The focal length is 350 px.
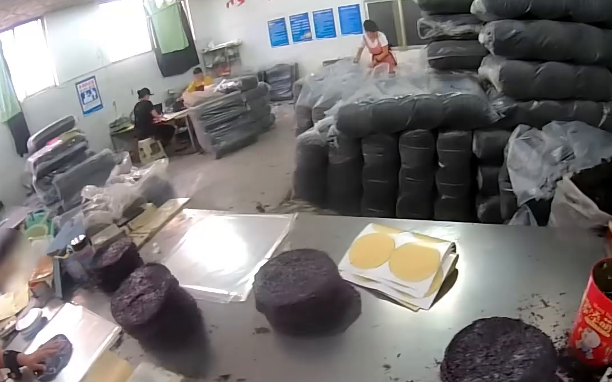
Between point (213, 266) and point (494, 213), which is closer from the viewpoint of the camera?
point (213, 266)

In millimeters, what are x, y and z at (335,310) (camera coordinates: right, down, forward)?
(62, 270, 753)

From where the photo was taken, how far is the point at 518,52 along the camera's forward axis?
1277 mm

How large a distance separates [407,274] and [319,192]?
130.7 centimetres

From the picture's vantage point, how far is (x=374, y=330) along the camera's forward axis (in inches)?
29.34

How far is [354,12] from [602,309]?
6376 millimetres

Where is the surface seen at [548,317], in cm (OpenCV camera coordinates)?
(55.3, 28.8, 62.2)

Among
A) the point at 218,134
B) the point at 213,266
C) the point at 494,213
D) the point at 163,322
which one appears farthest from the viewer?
the point at 218,134

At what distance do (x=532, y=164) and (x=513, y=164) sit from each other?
0.089 meters

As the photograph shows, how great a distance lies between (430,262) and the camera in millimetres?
843

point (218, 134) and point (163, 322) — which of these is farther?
point (218, 134)

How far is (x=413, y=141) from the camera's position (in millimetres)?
1750

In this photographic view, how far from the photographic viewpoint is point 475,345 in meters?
0.538

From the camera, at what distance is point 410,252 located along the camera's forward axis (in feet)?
2.935

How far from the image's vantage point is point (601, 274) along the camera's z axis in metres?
0.528

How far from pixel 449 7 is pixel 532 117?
1061 mm

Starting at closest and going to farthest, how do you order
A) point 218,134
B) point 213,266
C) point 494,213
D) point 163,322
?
point 163,322
point 213,266
point 494,213
point 218,134

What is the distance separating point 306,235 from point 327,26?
6401 mm

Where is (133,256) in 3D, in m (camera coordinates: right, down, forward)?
(-0.659, 0.227, 1.183)

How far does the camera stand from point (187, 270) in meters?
1.183

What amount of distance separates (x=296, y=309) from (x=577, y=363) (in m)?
0.628

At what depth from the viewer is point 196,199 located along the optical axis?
1729 mm

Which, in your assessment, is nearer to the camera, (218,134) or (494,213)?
(494,213)
